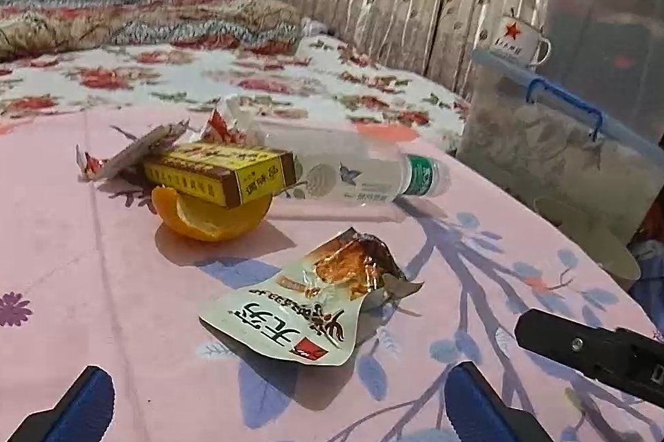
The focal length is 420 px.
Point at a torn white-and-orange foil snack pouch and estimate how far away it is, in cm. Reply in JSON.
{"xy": [303, 306], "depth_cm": 22.9}
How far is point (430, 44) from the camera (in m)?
1.390
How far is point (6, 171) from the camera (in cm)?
30.6
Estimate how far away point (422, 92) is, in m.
1.267
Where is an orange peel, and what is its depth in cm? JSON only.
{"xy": [206, 222], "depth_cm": 25.5}
